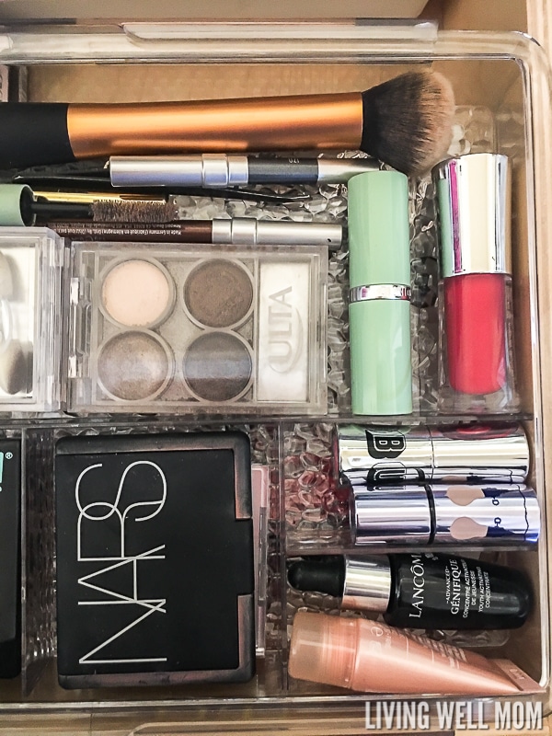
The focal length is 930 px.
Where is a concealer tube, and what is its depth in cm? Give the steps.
Pixel: (388, 661)
Edges: (291, 642), (515, 684)
Apparent size = √((515 - 291)² + (684 - 642)²) = 228 px
Physical size ≈ 6.5 cm
Depth = focal length · physical size / apparent size = 930 · 6.5 / 228 = 26.5 cm
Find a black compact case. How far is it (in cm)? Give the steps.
Pixel: (155, 558)
Edges: (153, 684), (156, 435)
Apparent size = √((156 - 153)² + (684 - 435)²) = 249 px
Physical size ≈ 7.1 cm
Depth = focal length · physical size / apparent size = 930 · 7.1 / 249 = 26.5 cm
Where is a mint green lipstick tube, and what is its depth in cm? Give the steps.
Pixel: (380, 294)
Edges: (378, 171), (382, 414)
Apparent size = √((382 - 378)² + (414 - 171)²) = 243 px
Physical size ≈ 7.2 cm
Depth = focal length · physical size / apparent size = 930 · 7.2 / 243 = 27.6 cm
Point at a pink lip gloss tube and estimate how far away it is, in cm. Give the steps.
Pixel: (476, 284)
Edges: (472, 154), (477, 411)
Apparent size = √((477 - 472)² + (411 - 154)²) = 257 px
Physical size ≈ 7.7 cm
Depth = focal length · physical size / apparent size = 930 · 7.7 / 257 = 27.9 cm
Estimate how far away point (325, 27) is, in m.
0.292
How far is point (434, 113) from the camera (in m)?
0.277
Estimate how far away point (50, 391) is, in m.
0.275
